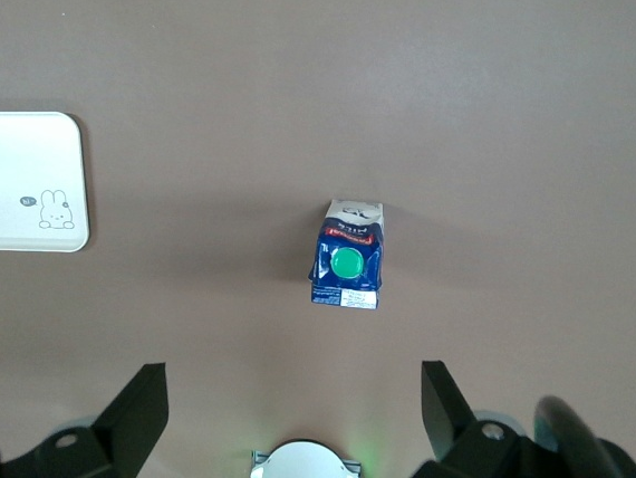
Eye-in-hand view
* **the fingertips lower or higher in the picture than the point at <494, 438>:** higher
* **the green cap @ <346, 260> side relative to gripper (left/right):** right
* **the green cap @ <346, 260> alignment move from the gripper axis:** right 0.038 metres; down 0.026 metres
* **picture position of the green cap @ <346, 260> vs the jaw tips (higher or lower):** higher
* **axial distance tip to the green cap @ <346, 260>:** 0.291 metres
